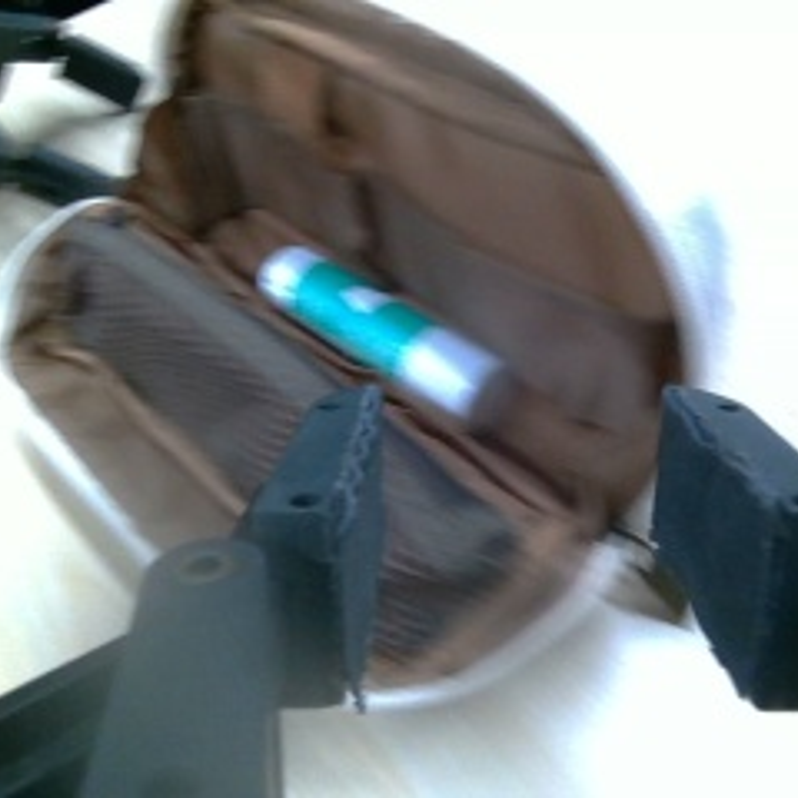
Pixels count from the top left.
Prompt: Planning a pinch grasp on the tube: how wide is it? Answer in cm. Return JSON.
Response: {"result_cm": 2.2}

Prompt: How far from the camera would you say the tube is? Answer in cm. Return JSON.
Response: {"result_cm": 21.7}

